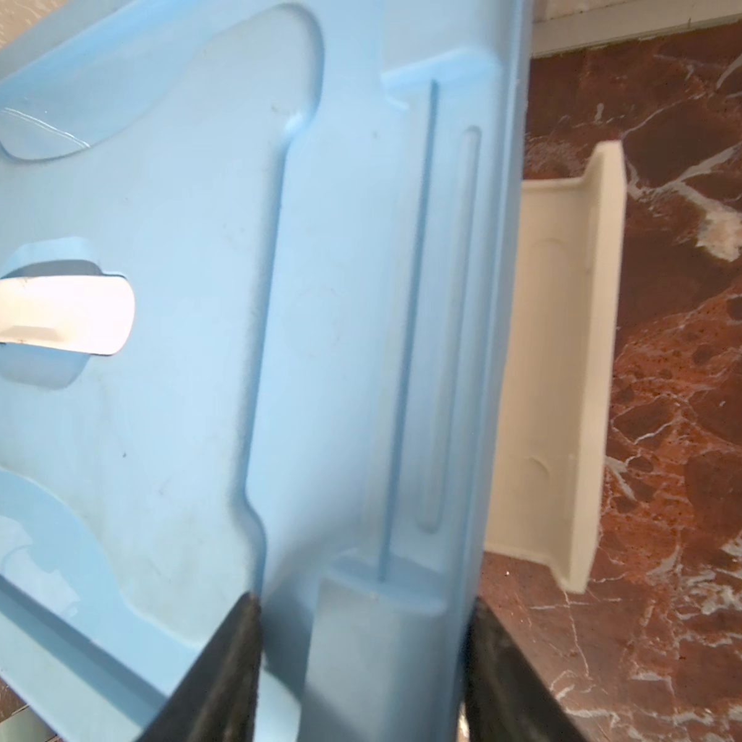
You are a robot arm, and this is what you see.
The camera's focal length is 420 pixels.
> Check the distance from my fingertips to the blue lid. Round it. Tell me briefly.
Around 11 centimetres to the blue lid.
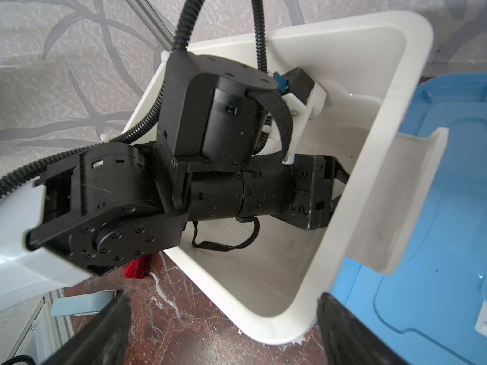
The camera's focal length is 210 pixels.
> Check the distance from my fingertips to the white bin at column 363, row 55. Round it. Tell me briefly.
Around 21 centimetres to the white bin.
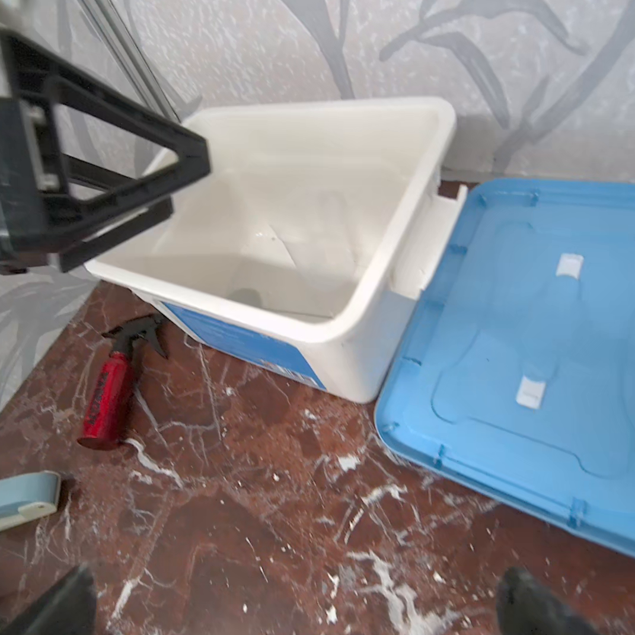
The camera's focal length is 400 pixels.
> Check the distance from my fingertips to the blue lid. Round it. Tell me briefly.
Around 36 centimetres to the blue lid.
